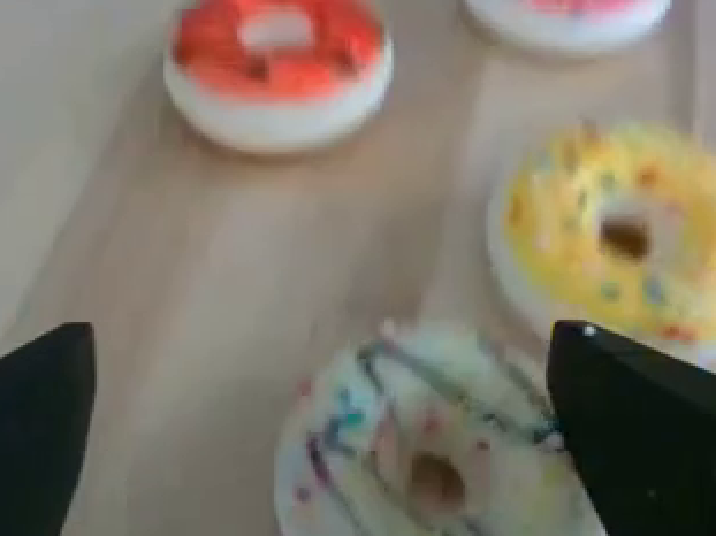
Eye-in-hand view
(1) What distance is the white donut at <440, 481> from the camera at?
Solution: 109 millimeters
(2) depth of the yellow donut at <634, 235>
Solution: 139 millimeters
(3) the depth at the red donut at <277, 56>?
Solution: 152 millimeters
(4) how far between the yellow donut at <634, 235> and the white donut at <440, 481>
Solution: 60 millimeters
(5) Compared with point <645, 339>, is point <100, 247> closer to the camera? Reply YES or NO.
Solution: NO
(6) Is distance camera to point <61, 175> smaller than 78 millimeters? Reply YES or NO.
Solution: NO
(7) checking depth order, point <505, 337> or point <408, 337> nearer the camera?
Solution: point <408, 337>
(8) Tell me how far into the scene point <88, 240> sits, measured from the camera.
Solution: 148 millimeters
